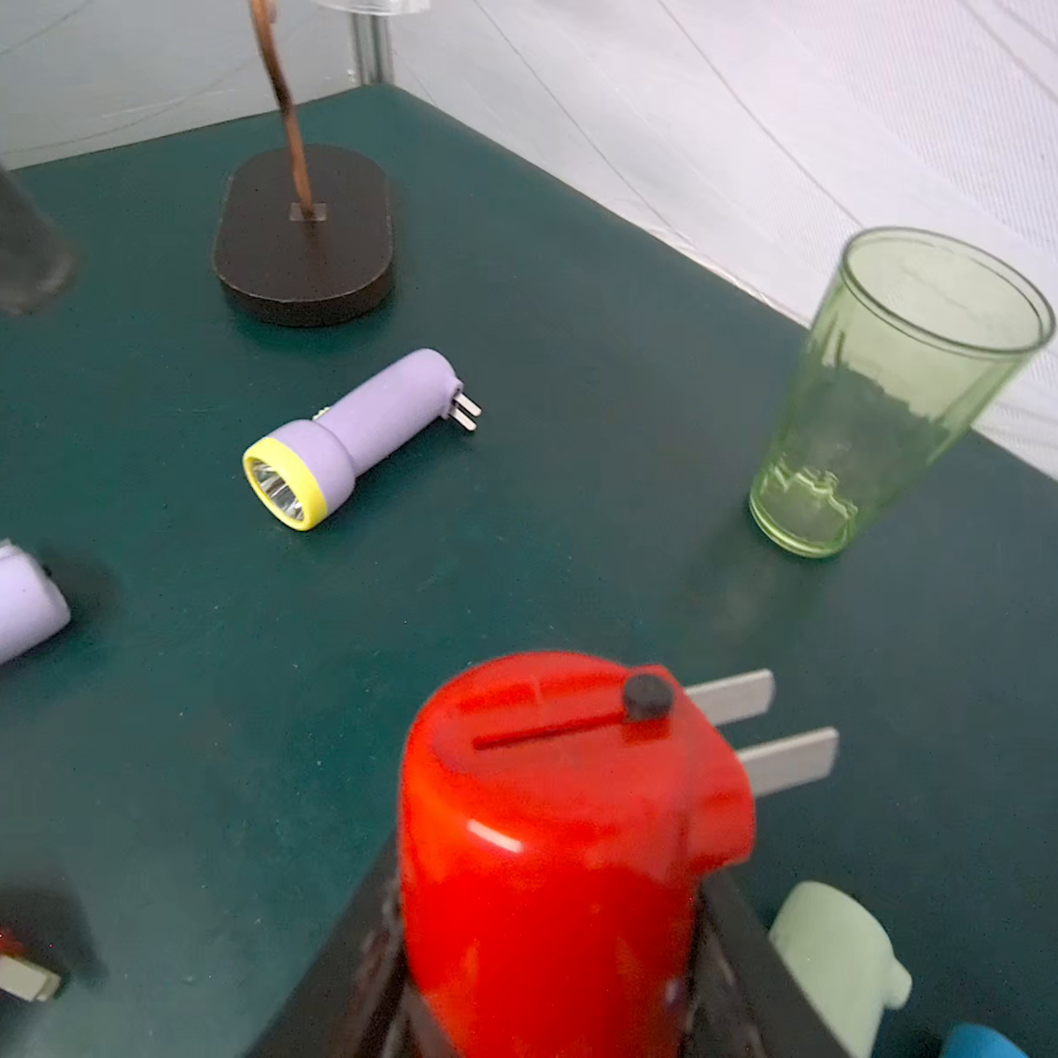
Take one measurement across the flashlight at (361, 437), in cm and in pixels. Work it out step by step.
Actual size ≈ 12.3 cm
Edges: (261, 498), (459, 379)
Size in the image = sqrt((459 - 261)^2 + (498 - 379)^2) = 231 px
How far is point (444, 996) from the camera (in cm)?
6.9
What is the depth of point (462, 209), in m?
0.536
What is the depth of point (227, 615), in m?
0.279
